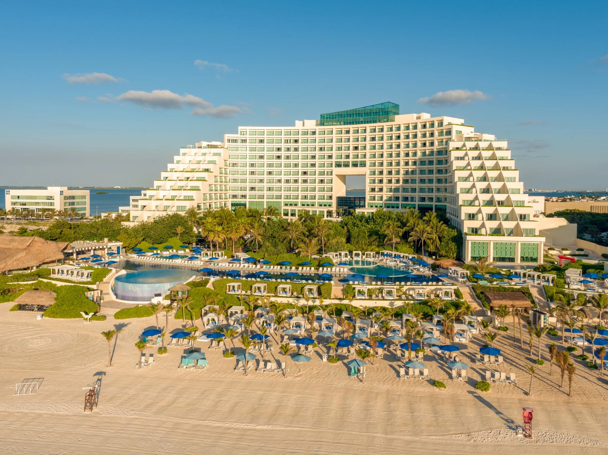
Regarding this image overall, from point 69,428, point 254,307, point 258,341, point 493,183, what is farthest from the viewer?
point 493,183

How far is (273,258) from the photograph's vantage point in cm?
6225

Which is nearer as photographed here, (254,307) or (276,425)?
(276,425)

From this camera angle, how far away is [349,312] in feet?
141

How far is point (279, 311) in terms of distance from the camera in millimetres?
42844

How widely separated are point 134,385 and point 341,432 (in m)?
15.3

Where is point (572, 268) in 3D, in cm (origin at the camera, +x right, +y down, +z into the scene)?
(3752, 578, 5728)

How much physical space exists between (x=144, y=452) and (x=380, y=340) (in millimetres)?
20106

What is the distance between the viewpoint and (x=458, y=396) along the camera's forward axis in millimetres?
28422

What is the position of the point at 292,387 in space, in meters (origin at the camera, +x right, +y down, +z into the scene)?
(-0.84, 11.49, 29.36)

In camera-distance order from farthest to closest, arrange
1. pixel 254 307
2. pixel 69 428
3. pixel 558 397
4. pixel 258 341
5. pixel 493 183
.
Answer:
pixel 493 183, pixel 254 307, pixel 258 341, pixel 558 397, pixel 69 428

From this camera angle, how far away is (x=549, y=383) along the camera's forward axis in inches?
1196

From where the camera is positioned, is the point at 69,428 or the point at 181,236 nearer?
the point at 69,428

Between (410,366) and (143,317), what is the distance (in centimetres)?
2925

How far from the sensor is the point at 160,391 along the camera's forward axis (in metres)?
28.5

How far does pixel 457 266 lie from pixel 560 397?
3386 centimetres

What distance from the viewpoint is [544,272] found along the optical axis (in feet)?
191

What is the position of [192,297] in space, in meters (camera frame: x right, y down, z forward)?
(-12.63, 7.97, 46.34)

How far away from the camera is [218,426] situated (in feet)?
79.8

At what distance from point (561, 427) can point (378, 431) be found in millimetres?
11213

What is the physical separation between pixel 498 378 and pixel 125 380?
27.5 meters

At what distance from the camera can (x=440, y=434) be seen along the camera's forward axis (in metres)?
23.7

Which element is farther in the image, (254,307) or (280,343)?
(254,307)
